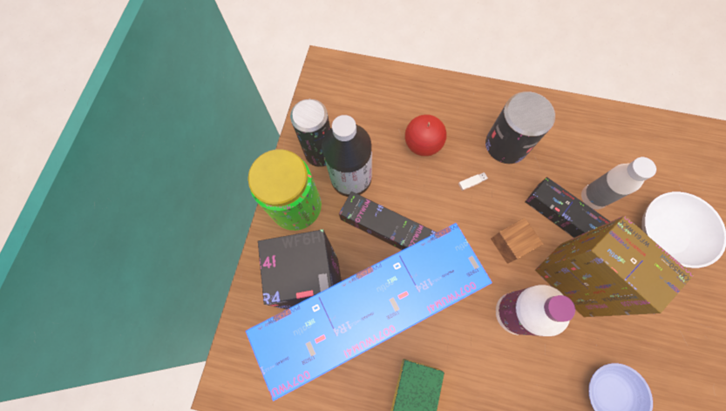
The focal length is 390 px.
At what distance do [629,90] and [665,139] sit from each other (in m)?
1.099

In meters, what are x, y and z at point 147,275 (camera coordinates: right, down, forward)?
(-0.378, 0.123, 0.688)

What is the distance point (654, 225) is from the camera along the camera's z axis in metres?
0.627

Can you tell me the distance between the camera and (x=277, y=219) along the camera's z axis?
0.582 metres

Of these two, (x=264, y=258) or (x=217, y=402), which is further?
(x=217, y=402)

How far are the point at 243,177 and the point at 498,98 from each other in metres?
0.637

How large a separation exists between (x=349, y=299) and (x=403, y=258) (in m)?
0.055

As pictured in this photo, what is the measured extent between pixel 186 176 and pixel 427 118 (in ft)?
1.508

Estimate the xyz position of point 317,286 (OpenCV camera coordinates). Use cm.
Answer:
(-4.8, 8.6, 41.7)

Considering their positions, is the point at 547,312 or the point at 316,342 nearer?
the point at 316,342

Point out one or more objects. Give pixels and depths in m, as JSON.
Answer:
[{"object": "can", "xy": [310, 129], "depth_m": 0.548}, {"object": "box", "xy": [365, 310], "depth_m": 0.307}, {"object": "jar", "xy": [285, 189], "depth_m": 0.515}, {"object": "USB stick", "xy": [472, 181], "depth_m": 0.651}]

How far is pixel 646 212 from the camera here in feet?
1.964

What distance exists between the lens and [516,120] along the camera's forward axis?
1.871 feet

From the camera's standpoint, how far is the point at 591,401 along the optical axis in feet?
1.755

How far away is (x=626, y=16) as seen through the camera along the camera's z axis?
5.485 ft

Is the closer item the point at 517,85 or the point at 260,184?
the point at 260,184

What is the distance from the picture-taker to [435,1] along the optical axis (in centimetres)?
171.8

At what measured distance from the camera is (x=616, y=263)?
0.449 metres
